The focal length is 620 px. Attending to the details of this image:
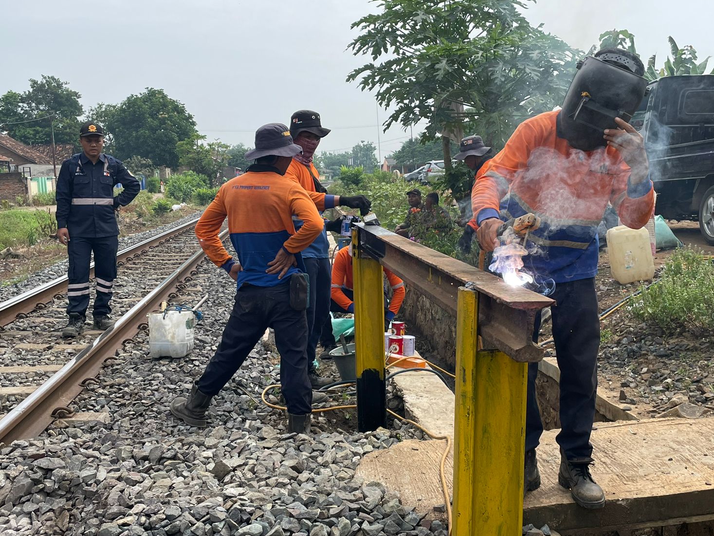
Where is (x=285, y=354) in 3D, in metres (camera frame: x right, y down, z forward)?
(-0.47, 0.58, 4.12)

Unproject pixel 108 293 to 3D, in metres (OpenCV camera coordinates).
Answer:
(-2.68, 0.28, 6.67)

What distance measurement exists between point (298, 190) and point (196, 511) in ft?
6.80

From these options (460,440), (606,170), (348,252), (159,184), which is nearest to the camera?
(460,440)

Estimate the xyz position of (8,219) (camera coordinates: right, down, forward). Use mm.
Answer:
(-9800, -1370, 17412)

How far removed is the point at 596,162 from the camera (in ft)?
9.15

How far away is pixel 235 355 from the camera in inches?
162

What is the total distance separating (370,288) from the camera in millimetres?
4259

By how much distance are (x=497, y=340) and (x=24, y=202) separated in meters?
30.9

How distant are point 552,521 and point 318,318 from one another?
2823mm

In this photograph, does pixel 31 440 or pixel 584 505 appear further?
pixel 31 440

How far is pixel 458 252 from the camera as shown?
8331 millimetres

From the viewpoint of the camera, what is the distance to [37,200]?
28.6m

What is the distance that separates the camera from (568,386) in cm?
293

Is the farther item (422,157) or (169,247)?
(422,157)

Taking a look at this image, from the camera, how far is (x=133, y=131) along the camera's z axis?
65.6 meters

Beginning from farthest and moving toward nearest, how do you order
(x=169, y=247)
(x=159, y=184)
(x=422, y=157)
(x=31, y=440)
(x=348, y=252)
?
1. (x=422, y=157)
2. (x=159, y=184)
3. (x=169, y=247)
4. (x=348, y=252)
5. (x=31, y=440)

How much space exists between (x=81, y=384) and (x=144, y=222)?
1894cm

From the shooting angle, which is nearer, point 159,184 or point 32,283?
point 32,283

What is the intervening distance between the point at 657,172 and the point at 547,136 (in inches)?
291

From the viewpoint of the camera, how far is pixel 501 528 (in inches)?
90.2

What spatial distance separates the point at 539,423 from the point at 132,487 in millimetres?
1984

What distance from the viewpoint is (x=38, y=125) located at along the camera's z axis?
6784cm
